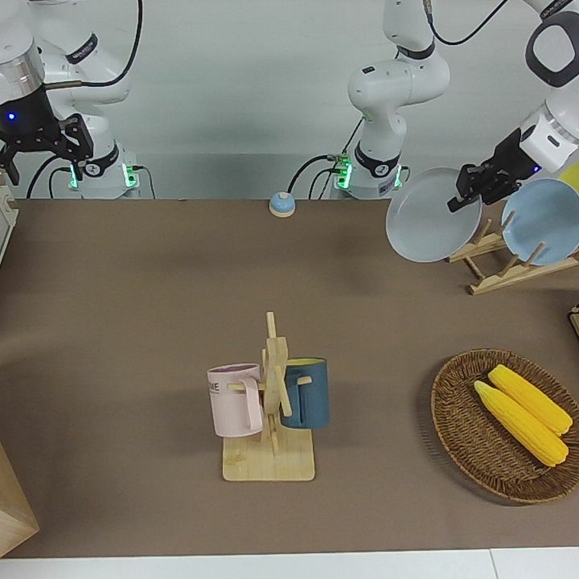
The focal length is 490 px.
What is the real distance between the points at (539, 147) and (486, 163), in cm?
11.3
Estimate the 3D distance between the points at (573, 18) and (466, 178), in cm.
25.5
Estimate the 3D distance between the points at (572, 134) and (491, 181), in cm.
13.6
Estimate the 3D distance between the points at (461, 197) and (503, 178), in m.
0.069
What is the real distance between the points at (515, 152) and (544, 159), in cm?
7.0
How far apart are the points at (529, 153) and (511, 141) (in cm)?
7.7
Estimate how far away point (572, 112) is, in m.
0.706
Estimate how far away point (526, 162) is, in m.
0.778
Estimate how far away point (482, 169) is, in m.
0.822
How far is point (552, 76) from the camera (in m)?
0.713
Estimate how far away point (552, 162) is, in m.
0.714
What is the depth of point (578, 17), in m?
0.689
